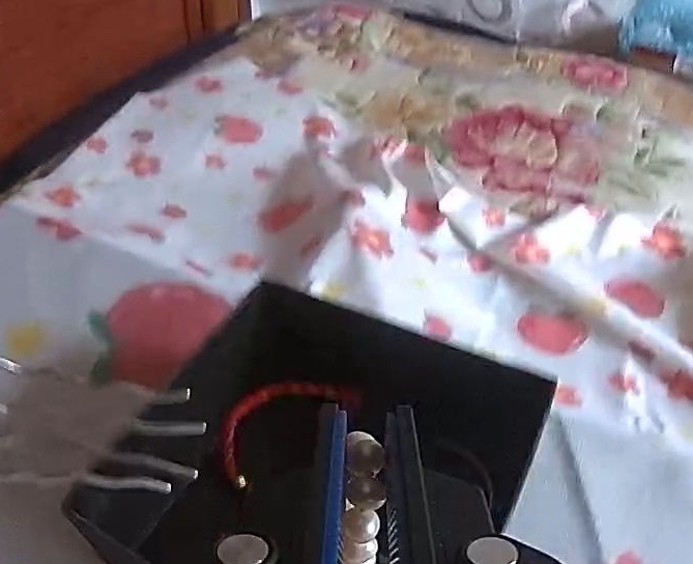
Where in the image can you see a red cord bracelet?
(287,401)

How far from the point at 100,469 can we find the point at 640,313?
65.0 cm

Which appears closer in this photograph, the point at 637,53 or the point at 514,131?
the point at 514,131

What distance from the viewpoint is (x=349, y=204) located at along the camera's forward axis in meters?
0.70

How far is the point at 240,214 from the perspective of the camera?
2.604ft

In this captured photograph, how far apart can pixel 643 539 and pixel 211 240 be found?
60.9 centimetres

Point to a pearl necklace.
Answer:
[365,526]

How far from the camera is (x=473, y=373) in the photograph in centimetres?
23.1

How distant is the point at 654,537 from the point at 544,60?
3.795 ft

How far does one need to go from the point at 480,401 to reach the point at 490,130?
33.97 inches

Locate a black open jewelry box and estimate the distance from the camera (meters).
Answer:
(504,401), 0.228 meters

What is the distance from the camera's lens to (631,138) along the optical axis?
100.4 centimetres

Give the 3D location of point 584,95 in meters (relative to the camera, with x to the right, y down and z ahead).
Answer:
(0.446, -0.349, 1.105)

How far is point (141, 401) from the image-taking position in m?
0.29

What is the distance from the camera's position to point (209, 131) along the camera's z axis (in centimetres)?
92.4

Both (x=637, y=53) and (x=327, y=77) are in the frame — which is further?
(x=637, y=53)

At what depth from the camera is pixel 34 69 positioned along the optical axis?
0.91 meters

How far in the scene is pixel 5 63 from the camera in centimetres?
85.6

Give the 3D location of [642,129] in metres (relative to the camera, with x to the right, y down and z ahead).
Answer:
(0.524, -0.270, 1.022)

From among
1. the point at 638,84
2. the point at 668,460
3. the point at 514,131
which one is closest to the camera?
the point at 668,460
